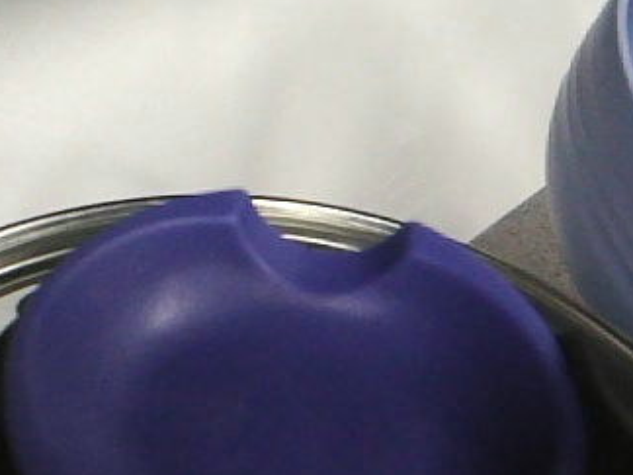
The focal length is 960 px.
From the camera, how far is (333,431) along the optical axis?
0.096 m

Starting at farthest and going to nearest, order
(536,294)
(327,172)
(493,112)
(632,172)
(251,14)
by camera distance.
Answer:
1. (493,112)
2. (327,172)
3. (251,14)
4. (632,172)
5. (536,294)

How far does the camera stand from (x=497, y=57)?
1.825ft

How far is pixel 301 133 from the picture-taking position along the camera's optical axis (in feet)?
1.497

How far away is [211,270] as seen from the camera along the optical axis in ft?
0.341

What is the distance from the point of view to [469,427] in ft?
0.317

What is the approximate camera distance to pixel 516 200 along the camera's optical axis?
638 millimetres

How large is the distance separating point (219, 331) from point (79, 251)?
1.7cm

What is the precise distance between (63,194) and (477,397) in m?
0.295

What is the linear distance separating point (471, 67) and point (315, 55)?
132mm

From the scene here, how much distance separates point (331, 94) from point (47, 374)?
0.381m

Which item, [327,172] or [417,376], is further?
[327,172]

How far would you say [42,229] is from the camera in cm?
17.1

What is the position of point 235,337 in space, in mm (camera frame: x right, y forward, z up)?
(-8, 101, -10)

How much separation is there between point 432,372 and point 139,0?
0.945ft

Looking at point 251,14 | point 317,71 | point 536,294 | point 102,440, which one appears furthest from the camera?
point 317,71

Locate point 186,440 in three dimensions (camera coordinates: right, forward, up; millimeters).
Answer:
(-12, 93, -19)

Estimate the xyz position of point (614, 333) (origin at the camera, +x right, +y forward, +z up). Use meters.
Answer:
(0.054, 0.179, -0.017)

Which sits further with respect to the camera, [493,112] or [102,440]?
[493,112]

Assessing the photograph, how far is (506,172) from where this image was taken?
615 mm

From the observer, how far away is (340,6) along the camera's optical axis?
441mm

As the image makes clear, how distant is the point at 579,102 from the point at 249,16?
20.2cm

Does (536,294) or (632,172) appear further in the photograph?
(632,172)
